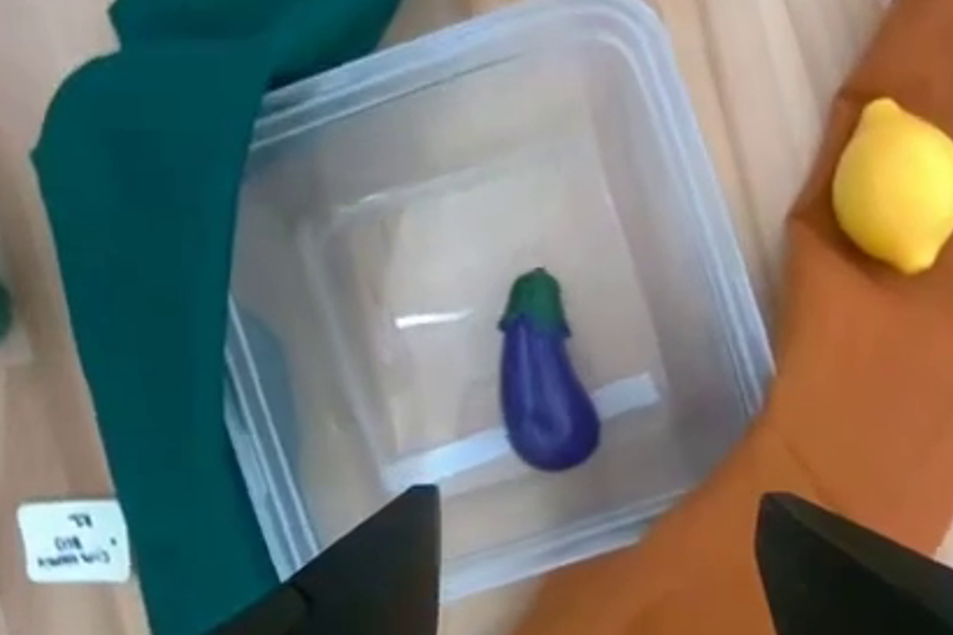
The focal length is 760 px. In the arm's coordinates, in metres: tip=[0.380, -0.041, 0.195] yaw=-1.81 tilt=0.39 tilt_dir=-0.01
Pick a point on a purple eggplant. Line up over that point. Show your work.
Purple eggplant: at (552, 419)
Where the gripper would land: (593, 457)
Gap right in the picture ≈ -0.016 m
Gap up in the picture ≈ 0.014 m
Picture right, in the arm's axes = (cos(yaw), sin(yaw)) = (cos(-1.81), sin(-1.81)) = (-0.237, -0.972)
Picture up, in the arm's axes = (-sin(yaw), cos(yaw)) = (0.972, -0.237)
Move = gap right * picture right + gap up * picture up = -0.016 * (-0.237, -0.972) + 0.014 * (0.972, -0.237) = (0.017, 0.012) m
New position = tip + move = (0.380, -0.041) + (0.017, 0.012) = (0.397, -0.029) m
Length of the move = sqrt(0.017^2 + 0.012^2) = 0.021 m
Lined up already (within 0.02 m)? 0.021 >= 0.02, so no
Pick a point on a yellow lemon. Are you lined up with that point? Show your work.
Yellow lemon: at (903, 166)
Where the gripper would land: (593, 457)
Gap right in the picture ≈ 0.106 m
Gap up in the picture ≈ 0.102 m
Picture right, in the arm's axes = (cos(yaw), sin(yaw)) = (cos(-1.81), sin(-1.81)) = (-0.237, -0.972)
Picture up, in the arm's axes = (-sin(yaw), cos(yaw)) = (0.972, -0.237)
Move = gap right * picture right + gap up * picture up = 0.106 * (-0.237, -0.972) + 0.102 * (0.972, -0.237) = (0.074, -0.127) m
New position = tip + move = (0.380, -0.041) + (0.074, -0.127) = (0.454, -0.168) m
Length of the move = sqrt(0.074^2 + (-0.127)^2) = 0.147 m
Lined up (within 0.02 m)? 0.147 >= 0.02, so no
